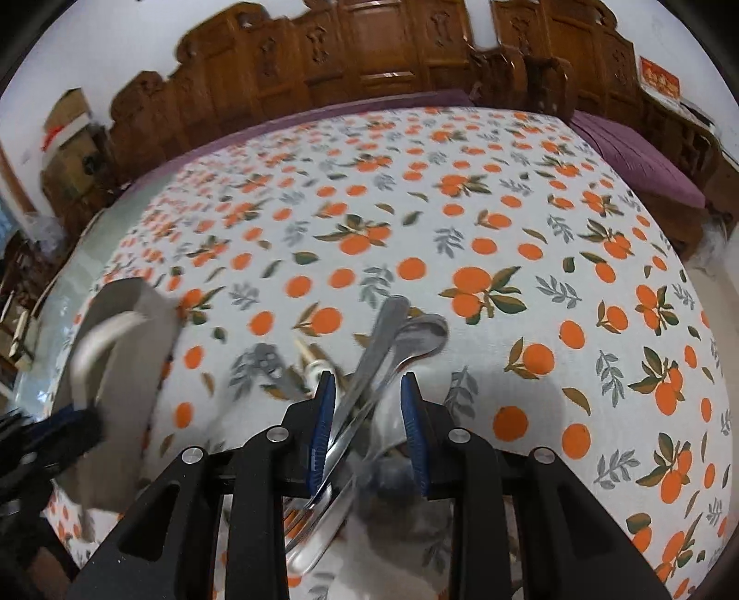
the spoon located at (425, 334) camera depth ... 17.4 cm
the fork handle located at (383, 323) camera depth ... 18.5 cm
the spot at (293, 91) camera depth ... 88.7 cm
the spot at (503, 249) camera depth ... 20.3 cm
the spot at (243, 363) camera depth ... 18.7 cm
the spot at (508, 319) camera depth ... 16.9 cm
